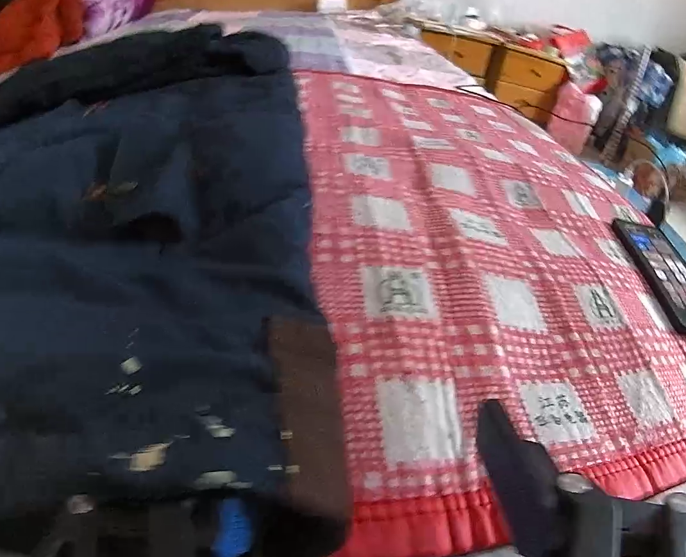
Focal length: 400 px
**How far from the camera would you say the phone near column 668, row 271 is in millimeters?**
292 millimetres.

**How far from the camera would you say the red checked blanket near column 492, row 268 is in millimeters?**
253 millimetres.

**How far from the camera would you say the navy jacket near column 94, row 281 is in millimeters?**
149 millimetres.

**How far from the camera would you say pixel column 327, row 86 is in millimeters?**
551 millimetres.

**How far from the camera would you say pixel column 375, row 209 is in millimeters?**
281 millimetres.

**How far from the camera would you say pixel column 215, row 253 is in millimeters?**
178 millimetres.

**Estimate the camera's range to pixel column 560, row 216. Give it in millimeters.**
337 millimetres.

**How long would a straight line from pixel column 215, row 253 to pixel column 386, row 131 be in millimeters?**
301 millimetres.

